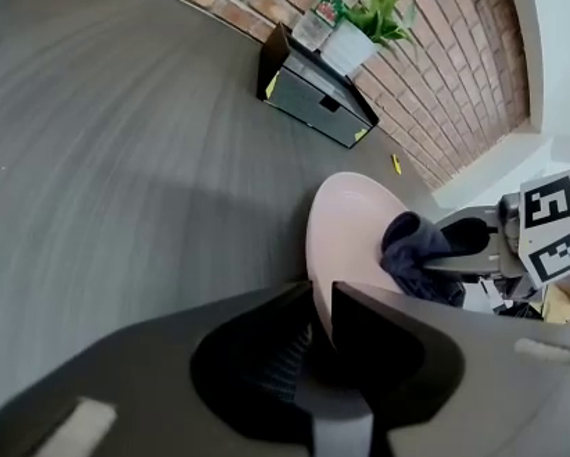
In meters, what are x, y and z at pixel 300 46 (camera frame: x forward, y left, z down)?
(0.301, -0.017, -0.341)

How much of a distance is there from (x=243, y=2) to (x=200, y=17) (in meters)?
0.111

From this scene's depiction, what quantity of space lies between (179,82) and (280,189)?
6.56 inches

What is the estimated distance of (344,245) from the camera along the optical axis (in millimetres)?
196

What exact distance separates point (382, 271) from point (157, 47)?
1.276ft

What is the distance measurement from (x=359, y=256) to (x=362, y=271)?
19mm

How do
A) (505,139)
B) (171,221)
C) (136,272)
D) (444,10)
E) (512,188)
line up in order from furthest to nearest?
1. (512,188)
2. (505,139)
3. (444,10)
4. (171,221)
5. (136,272)

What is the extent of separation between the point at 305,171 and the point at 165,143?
0.510ft

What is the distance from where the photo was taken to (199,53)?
23.2cm

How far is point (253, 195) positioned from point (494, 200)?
1.530m

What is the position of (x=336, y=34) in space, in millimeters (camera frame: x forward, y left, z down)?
(296, -91, -388)

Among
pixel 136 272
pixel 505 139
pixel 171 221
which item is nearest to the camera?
pixel 136 272

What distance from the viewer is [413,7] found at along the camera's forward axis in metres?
0.212

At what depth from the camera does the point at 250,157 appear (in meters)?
0.202

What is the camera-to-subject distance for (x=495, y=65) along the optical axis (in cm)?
38.9

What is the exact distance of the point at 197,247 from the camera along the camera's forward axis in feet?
0.448

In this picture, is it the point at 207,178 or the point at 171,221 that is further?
the point at 207,178

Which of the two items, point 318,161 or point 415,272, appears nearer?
point 415,272

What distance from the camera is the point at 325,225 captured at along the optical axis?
0.600ft

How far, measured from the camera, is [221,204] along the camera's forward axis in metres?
0.160

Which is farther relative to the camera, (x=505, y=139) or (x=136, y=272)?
(x=505, y=139)

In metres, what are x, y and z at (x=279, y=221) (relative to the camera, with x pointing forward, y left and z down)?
(0.186, 0.005, -0.006)

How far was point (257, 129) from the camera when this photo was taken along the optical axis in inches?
9.01
